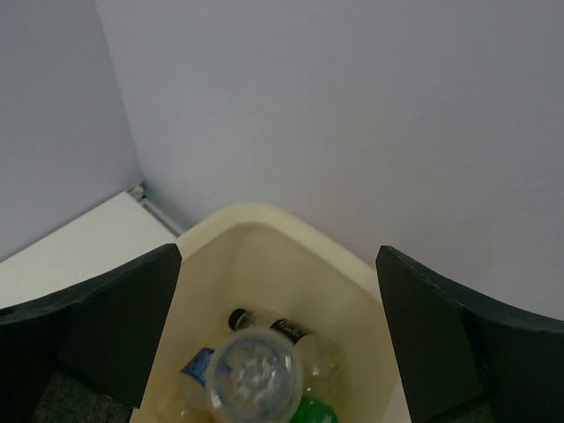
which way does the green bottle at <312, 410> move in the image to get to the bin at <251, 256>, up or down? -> up
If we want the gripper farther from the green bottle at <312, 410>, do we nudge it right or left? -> left
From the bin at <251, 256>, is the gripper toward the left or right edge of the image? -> right
